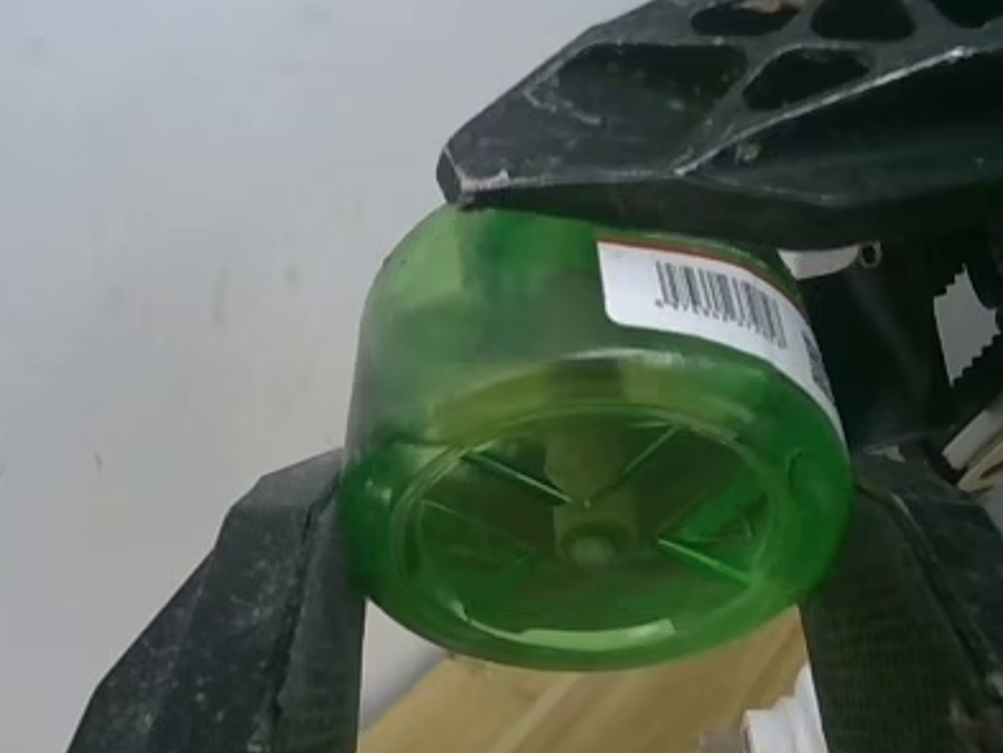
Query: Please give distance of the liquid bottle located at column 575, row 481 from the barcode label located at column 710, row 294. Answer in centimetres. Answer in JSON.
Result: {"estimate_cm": 1.9}
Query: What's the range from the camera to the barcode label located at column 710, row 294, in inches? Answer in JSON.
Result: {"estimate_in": 3.2}
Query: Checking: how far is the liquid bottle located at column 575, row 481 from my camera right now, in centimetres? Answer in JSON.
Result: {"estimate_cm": 8.2}
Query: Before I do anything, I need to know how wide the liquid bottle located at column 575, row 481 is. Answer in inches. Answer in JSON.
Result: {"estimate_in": 1.6}
